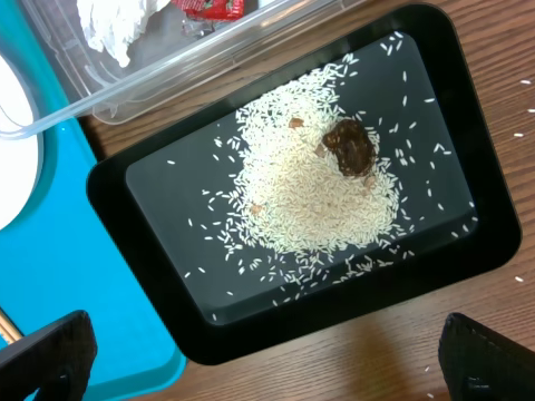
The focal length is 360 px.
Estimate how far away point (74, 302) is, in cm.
34.0
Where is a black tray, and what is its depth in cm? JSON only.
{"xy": [146, 196], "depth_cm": 30.3}
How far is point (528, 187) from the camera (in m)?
0.273
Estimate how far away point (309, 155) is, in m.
0.276
